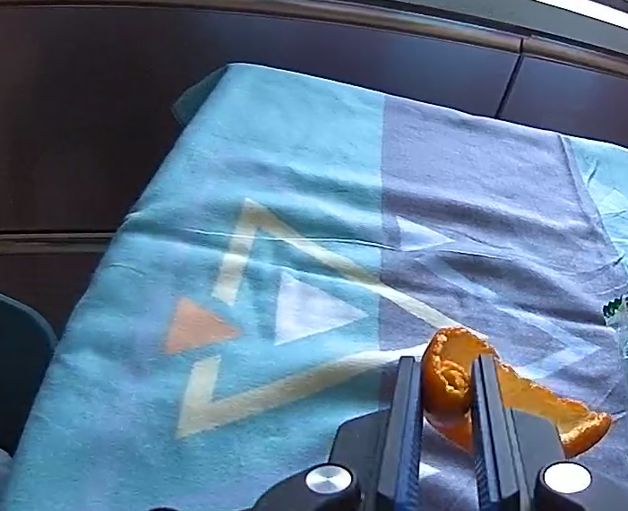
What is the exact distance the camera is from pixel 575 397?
233mm

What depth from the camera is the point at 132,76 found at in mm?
557

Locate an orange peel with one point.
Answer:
(511, 401)

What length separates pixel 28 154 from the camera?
584mm

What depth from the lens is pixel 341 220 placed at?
0.305 m

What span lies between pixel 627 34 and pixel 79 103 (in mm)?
724

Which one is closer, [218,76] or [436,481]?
[436,481]

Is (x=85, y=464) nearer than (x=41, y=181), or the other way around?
(x=85, y=464)

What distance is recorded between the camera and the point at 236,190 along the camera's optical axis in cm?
30.9

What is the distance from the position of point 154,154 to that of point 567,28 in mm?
547

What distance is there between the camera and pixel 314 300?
0.258 metres

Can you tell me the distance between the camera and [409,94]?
64.8 centimetres

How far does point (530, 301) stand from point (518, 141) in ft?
0.644

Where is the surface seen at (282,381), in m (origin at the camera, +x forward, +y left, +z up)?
(0.218, 0.014, -0.050)

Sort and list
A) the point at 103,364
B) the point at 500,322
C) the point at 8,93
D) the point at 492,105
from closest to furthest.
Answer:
the point at 103,364, the point at 500,322, the point at 8,93, the point at 492,105

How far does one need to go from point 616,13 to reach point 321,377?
0.825 meters

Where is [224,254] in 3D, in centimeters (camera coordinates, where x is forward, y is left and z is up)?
(27.0, 4.4, 0.0)

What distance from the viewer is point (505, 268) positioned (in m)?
0.297
